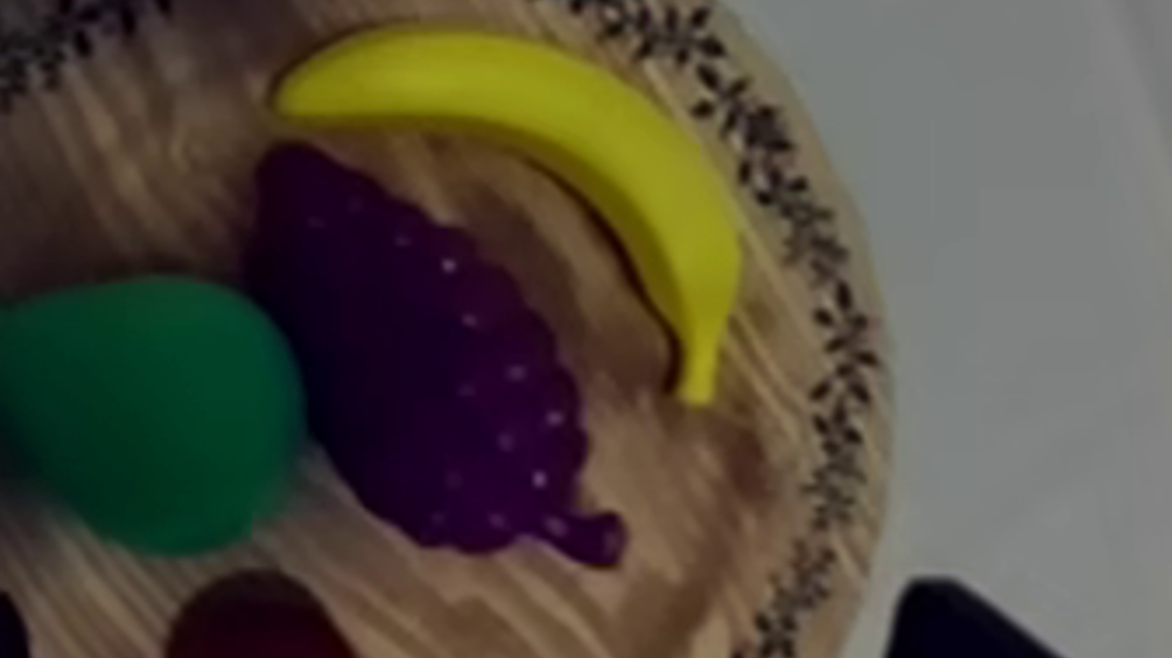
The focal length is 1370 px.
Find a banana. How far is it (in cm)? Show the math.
Position in the image: (421, 75)
Edges: (361, 32), (737, 300)
Size in pixels = sqrt((737 - 361)^2 + (300 - 32)^2) = 462 px
True size: about 11.3 cm
Distance from the camera = focal length * true size / size in pixels = 1370 * 11.3 / 462 = 33.5 cm
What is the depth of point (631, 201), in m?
0.323
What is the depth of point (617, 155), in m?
0.320
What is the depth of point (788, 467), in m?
0.349
